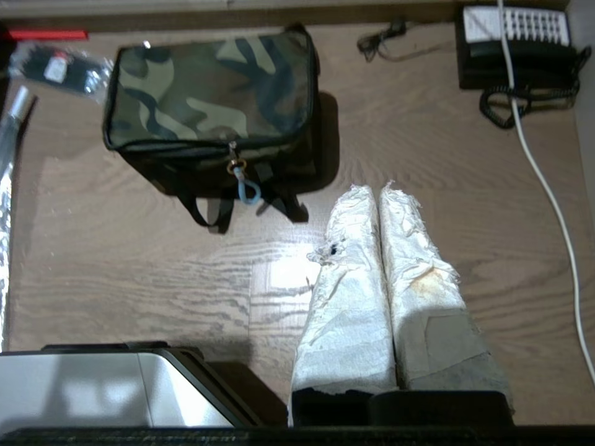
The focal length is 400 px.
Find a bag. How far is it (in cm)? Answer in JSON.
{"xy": [211, 121], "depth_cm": 58.3}
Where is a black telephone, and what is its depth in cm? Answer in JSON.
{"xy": [545, 56], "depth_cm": 70.6}
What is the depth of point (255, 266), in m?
0.709
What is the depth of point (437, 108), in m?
0.770
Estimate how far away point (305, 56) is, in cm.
61.0
